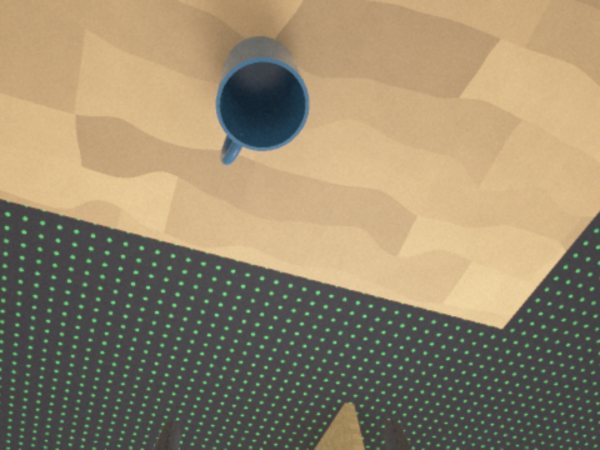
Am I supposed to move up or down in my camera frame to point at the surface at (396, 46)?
Camera frame says up.
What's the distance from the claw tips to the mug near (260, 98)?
0.370 m away.
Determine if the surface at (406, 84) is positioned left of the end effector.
no
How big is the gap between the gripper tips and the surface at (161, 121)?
roughly 0.388 m
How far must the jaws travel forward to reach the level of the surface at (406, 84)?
0.380 m along the approach axis.
